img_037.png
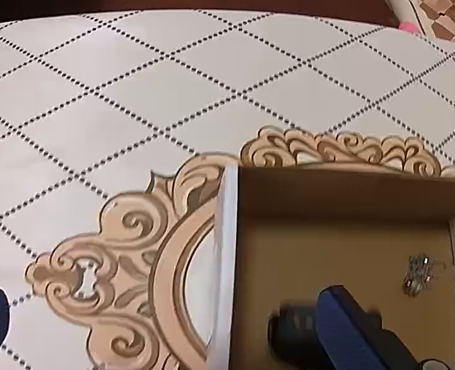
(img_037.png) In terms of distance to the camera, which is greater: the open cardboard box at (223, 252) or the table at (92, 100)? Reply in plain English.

Depth comparison of the open cardboard box at (223, 252) and the table at (92, 100): the farther is the table.

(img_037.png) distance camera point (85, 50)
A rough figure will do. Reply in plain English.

Point (85, 50) has a depth from the camera of 28 cm.

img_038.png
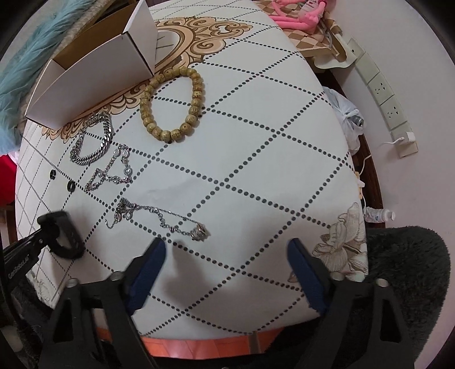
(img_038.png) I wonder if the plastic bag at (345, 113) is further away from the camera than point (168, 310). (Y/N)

Y

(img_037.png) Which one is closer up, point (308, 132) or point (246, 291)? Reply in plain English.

Between point (246, 291) and point (308, 132), the nearer to the camera turns out to be point (246, 291).

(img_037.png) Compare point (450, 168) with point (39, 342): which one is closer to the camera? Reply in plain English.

Weighing point (450, 168) against point (39, 342) for camera distance, the nearer is point (39, 342).

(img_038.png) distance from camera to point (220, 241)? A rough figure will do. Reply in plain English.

By my estimate, point (220, 241) is 13 cm from the camera.

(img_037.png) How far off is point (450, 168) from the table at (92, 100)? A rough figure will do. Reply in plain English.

The 3D distance between the table at (92, 100) and point (450, 168) comes to 28 cm.

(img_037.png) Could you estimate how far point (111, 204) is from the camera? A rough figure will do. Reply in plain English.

Point (111, 204) lies at roughly 24 cm from the camera.

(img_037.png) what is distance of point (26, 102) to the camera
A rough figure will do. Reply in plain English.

The camera's distance to point (26, 102) comes out to 26 cm.

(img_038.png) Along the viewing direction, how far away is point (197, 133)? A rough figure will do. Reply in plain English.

The estimated depth of point (197, 133) from the camera is 14 cm.

